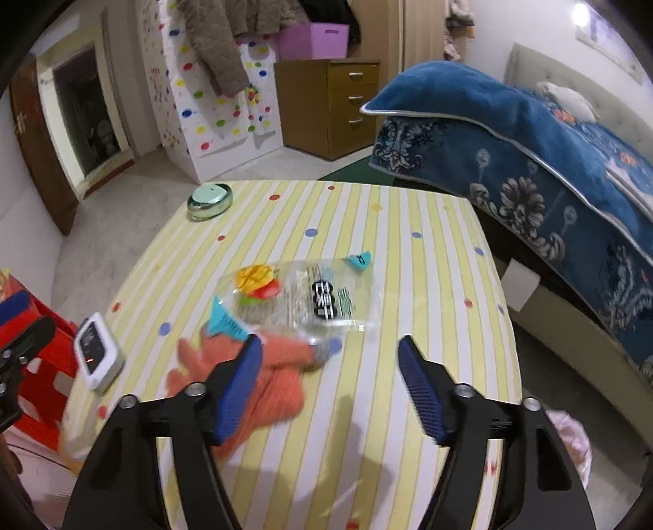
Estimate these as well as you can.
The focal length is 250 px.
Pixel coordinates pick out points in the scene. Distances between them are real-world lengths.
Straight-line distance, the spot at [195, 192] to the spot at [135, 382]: 26.9 centimeters.
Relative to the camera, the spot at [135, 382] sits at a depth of 16.6 centimeters.
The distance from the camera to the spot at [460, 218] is 30.0 centimeters.
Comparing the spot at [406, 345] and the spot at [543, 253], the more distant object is the spot at [543, 253].
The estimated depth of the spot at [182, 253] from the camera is 27.1 centimeters.
